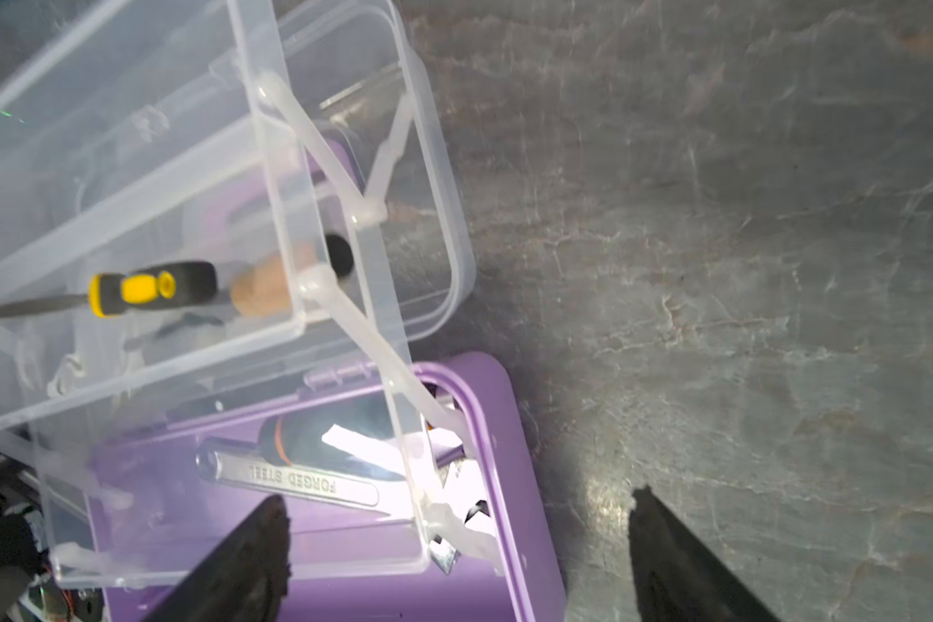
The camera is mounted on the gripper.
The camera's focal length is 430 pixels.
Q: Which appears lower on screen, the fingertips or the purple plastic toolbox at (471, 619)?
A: The purple plastic toolbox at (471, 619) is lower in the frame.
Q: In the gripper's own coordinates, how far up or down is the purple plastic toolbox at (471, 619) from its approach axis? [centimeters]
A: It's 19.0 centimeters down in the gripper's frame.
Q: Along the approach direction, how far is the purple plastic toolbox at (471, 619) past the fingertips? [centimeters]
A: I'd say 8.0 centimeters.
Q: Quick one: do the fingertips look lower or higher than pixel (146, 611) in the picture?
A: In the picture, the fingertips appear higher than pixel (146, 611).
